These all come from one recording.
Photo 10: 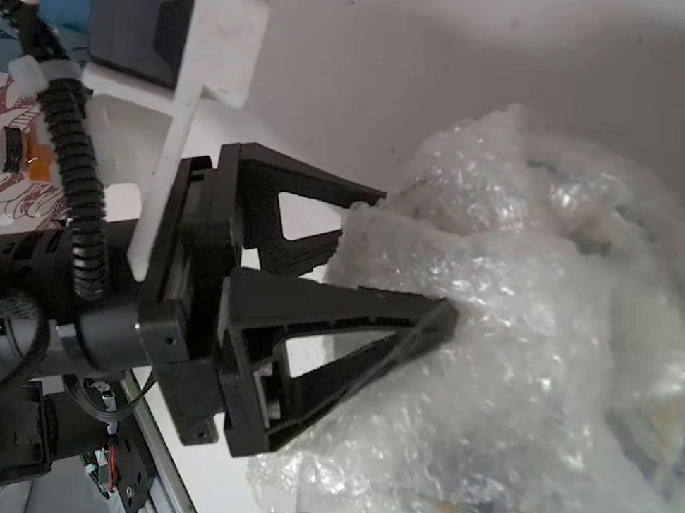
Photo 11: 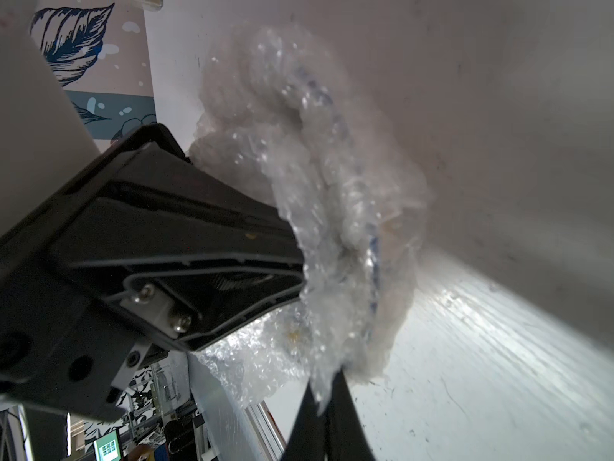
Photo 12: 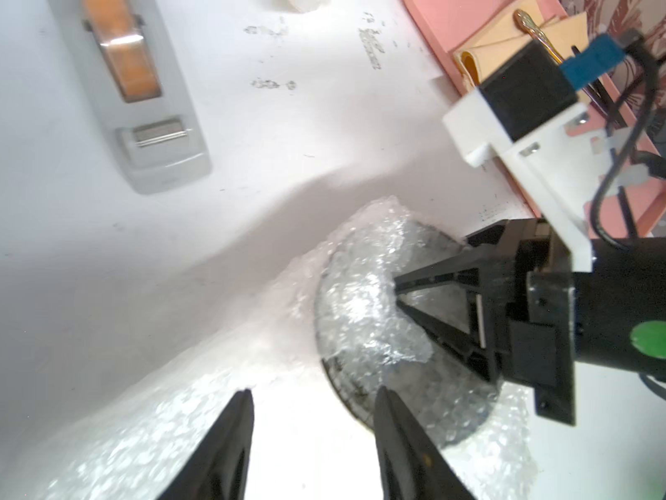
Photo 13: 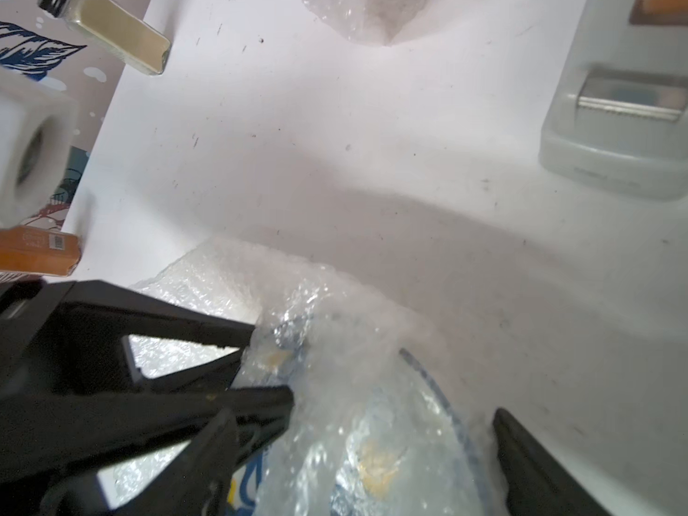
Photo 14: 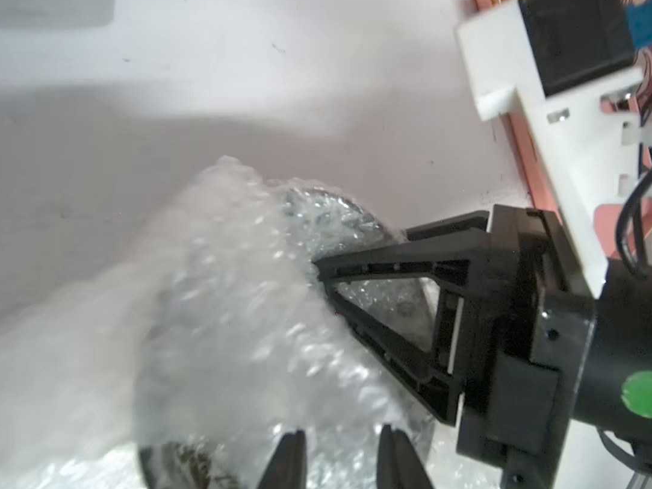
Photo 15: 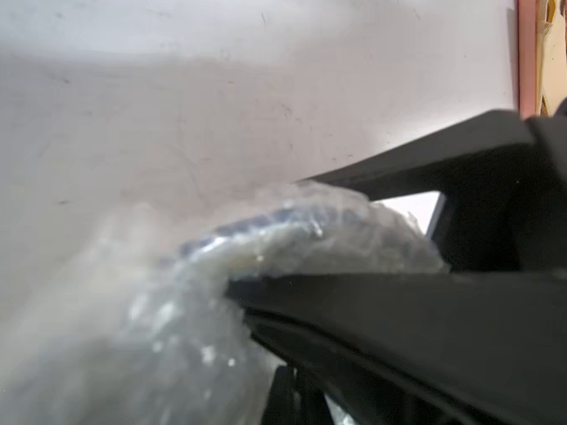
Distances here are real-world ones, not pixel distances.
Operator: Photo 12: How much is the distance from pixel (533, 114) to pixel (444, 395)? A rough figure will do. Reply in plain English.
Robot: Around 5 inches.
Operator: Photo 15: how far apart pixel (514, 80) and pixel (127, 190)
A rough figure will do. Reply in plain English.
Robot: That's roughly 15 inches.
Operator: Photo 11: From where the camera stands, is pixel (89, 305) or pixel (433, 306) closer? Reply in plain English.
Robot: Pixel (89, 305) is nearer.
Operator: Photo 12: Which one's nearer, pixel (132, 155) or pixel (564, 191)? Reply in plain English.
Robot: Going with pixel (564, 191).
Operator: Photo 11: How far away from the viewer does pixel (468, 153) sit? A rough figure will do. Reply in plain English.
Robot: Depth: 4 inches.
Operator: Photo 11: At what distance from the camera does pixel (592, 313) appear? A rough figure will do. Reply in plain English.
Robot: That's 3 inches.
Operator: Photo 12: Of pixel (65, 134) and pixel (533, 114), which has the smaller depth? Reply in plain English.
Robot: Going with pixel (533, 114).
